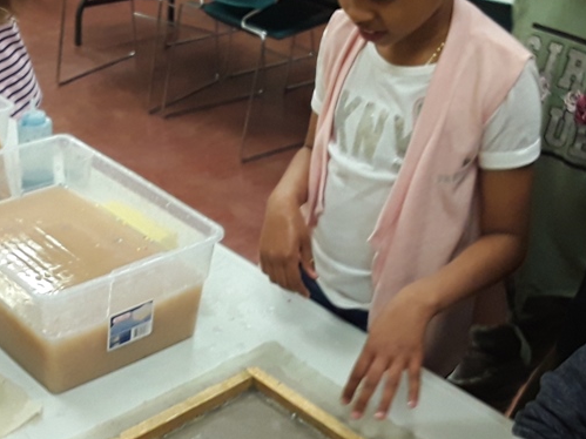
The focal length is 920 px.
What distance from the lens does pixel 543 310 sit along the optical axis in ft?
4.94

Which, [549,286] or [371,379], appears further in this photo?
[549,286]

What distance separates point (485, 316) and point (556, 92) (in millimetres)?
344

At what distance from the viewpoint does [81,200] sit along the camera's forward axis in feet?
4.30

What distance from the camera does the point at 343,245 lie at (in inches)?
53.9

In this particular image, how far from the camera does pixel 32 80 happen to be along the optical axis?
193 centimetres

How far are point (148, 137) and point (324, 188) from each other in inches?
95.0

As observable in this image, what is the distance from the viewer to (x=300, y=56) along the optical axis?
4.57 m

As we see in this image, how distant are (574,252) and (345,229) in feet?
1.19

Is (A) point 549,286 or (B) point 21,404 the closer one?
(B) point 21,404

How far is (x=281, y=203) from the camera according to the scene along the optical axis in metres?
1.31

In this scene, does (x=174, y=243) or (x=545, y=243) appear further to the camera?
(x=545, y=243)

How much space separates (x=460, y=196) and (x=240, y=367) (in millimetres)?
369

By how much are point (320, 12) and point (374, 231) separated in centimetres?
246

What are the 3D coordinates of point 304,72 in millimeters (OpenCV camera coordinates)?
(50, -717, 4526)

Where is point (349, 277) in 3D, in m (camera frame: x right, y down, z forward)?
(0.08, 0.09, 1.38)

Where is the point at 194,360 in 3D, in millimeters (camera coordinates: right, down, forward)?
(-124, 178, 1143)

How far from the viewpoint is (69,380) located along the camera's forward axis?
1.06 m

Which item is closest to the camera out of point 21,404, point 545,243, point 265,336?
point 21,404

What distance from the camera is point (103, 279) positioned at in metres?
1.05

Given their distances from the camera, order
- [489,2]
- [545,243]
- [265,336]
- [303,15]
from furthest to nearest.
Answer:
1. [303,15]
2. [489,2]
3. [545,243]
4. [265,336]

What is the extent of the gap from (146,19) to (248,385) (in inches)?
165

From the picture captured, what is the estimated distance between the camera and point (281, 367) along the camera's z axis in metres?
1.15
